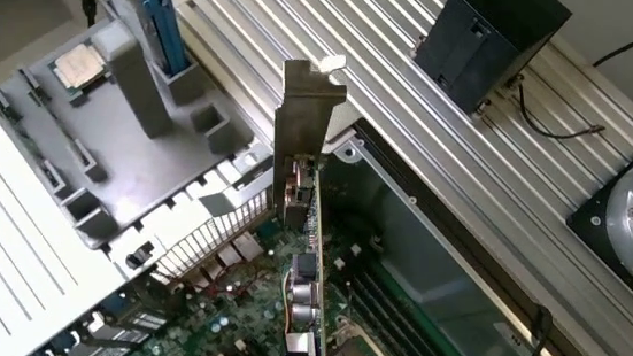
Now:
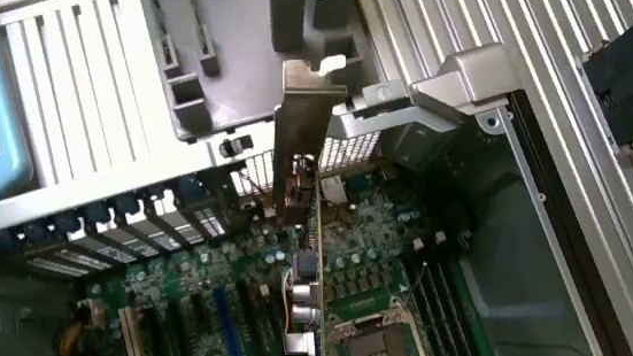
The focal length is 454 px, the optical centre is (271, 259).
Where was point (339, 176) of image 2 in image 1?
[247, 231]
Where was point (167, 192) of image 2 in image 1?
[95, 314]
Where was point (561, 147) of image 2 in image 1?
[425, 132]
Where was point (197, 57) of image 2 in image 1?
[80, 171]
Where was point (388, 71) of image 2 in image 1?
[259, 121]
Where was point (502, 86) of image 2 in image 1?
[345, 121]
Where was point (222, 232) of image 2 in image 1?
[163, 322]
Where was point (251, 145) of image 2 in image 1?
[152, 248]
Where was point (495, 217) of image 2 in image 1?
[389, 221]
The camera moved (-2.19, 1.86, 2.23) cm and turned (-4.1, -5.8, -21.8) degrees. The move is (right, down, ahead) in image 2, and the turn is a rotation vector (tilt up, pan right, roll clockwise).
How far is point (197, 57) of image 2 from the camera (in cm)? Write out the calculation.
In image 1: (80, 171)
Lens distortion: small
With the camera's turn undone = (80, 171) rotated by (4.1, 5.8, 21.8) degrees = (179, 85)
Disparity in y = 85 - 57 = 28 px
Pixels from centre = 85 - 259 = -174 px
Depth = (focal length * move down - pixels from centre * move ahead) / disparity = (454 * 1.86 - (-174) * 2.23) / 28 = (844.44 - (-388.02)) / 28 = 1232.46 / 28 = 44.0 cm
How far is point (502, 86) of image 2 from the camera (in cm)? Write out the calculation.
In image 1: (345, 121)
Lens distortion: small
With the camera's turn undone = (345, 121) rotated by (4.1, 5.8, 21.8) degrees = (449, 130)
Disparity in x = 449 - 502 = -53 px
Pixels from centre = 449 - 271 = 178 px
Depth = (focal length * move right - pixels from centre * move ahead) / disparity = (454 * (-2.19) - 178 * 2.23) / (-53) = (-994.26 - 396.94) / (-53) = -1391.2 / (-53) = 26.2 cm
